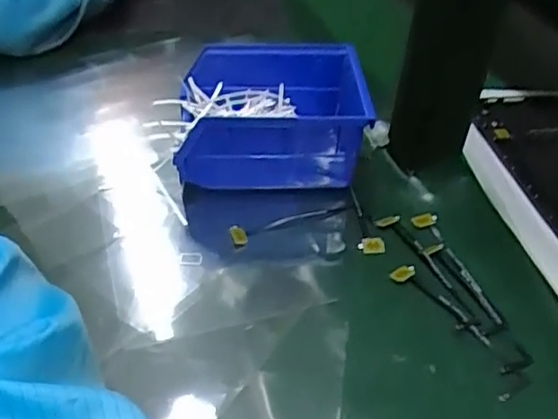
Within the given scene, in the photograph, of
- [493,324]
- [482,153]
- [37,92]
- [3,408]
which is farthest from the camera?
[37,92]

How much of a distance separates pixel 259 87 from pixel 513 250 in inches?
8.83

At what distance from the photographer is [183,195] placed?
45.0cm

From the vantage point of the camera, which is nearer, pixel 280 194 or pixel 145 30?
pixel 280 194

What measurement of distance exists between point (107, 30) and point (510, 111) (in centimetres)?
42.2

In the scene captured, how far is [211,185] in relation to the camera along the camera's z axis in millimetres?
454

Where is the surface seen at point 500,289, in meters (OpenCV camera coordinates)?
(0.141, 0.051, 0.394)

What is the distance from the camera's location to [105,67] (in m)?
0.59

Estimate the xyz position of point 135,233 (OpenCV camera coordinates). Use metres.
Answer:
(-0.250, 0.041, 1.057)

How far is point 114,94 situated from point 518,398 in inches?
16.35

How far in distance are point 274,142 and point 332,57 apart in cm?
9.1

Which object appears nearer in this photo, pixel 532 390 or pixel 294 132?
pixel 532 390

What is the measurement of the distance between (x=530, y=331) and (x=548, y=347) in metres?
0.01

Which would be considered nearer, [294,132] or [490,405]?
[490,405]

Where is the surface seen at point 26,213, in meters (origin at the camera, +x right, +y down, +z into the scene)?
(-0.188, 0.003, 0.450)

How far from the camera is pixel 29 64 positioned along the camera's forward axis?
2.013 ft

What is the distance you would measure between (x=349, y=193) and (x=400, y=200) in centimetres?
3.9

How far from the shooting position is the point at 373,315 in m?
0.38

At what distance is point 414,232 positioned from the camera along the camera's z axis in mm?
436

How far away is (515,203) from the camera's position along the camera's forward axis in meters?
0.44

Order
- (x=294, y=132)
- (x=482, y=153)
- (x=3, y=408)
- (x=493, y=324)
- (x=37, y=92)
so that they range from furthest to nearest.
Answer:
(x=37, y=92) > (x=482, y=153) > (x=294, y=132) > (x=493, y=324) > (x=3, y=408)

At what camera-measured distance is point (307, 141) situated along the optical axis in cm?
42.2

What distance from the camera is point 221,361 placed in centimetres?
35.1
